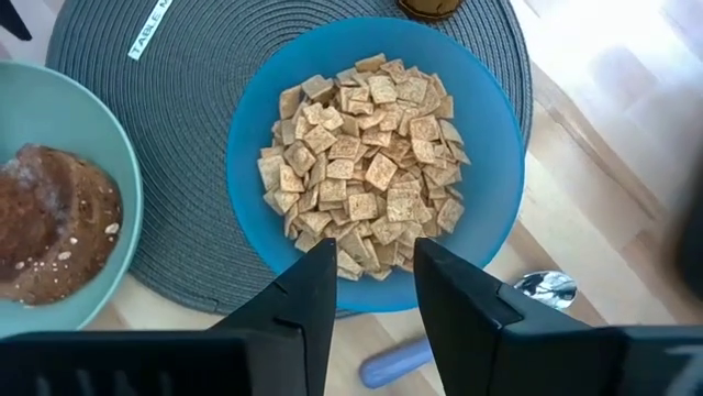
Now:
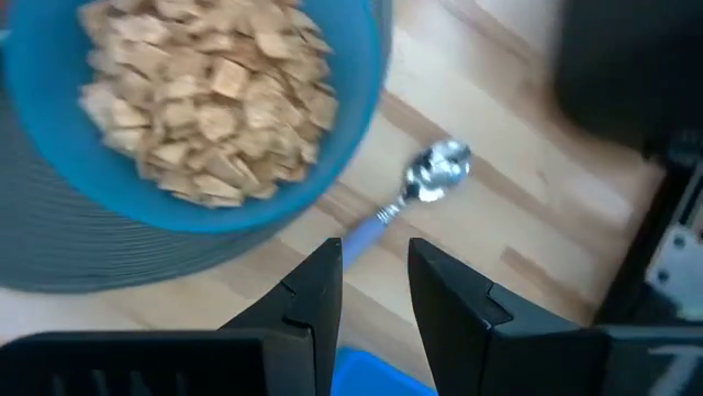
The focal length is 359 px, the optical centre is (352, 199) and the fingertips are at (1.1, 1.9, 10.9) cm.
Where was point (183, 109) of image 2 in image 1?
[337, 188]
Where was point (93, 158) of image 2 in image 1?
[255, 207]
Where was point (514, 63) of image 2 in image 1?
[636, 212]
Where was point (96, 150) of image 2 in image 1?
[258, 201]
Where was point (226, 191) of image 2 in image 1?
[352, 266]
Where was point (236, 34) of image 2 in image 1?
[395, 134]
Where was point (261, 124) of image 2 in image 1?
[398, 217]
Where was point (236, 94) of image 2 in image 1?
[383, 186]
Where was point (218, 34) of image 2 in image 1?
[380, 131]
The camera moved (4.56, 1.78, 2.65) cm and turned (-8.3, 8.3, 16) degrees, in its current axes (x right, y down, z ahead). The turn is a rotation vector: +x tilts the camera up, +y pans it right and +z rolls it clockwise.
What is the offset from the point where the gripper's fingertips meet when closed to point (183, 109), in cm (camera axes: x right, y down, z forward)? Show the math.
Match in image 1: (337, 188)
Lens distortion: small
Corrected for the turn = (337, 188) rotated by (8.3, -8.3, -16) degrees = (274, 147)
Disparity in x = 274 − 183 = 91 px
Pixels from centre = 274 − 352 = -78 px
Depth = (focal length × move right − pixels from centre × move ahead) ÷ disparity = (359 × 4.56 − (-78) × 2.65) ÷ 91 = (1637.04 − (-206.7)) ÷ 91 = 1843.74 ÷ 91 = 20.3 cm
Right of the camera = (x − centre x) × depth ÷ focal length = (183 − 352) × 20.3 ÷ 359 = -9.6 cm
Down from the camera = (y − centre y) × depth ÷ focal length = (109 − 199) × 20.3 ÷ 359 = -5.1 cm
Offset = (right, down, depth) − fingertips = (-9.6, -5.1, 20.3) − (1.1, 1.9, 10.9) = (-10.7, -7.0, 9.4) cm
Between the fingers? no
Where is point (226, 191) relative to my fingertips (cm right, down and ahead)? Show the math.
Match in image 1: (352, 266)
Lens distortion: small
Corrected for the turn = (352, 266) rotated by (8.3, -8.3, -16) degrees = (312, 219)
Disparity in x = 312 − 226 = 86 px
Pixels from centre = 312 − 352 = -40 px
Depth = (focal length × move right − pixels from centre × move ahead) ÷ disparity = (359 × 4.56 − (-40) × 2.65) ÷ 86 = (1637.04 − (-106)) ÷ 86 = 1743.04 ÷ 86 = 20.3 cm
Right of the camera = (x − centre x) × depth ÷ focal length = (226 − 352) × 20.3 ÷ 359 = -7.1 cm
Down from the camera = (y − centre y) × depth ÷ focal length = (191 − 199) × 20.3 ÷ 359 = -0.5 cm
Offset = (right, down, depth) − fingertips = (-7.1, -0.5, 20.3) − (1.1, 1.9, 10.9) = (-8.2, -2.4, 9.4) cm
Between the fingers? no
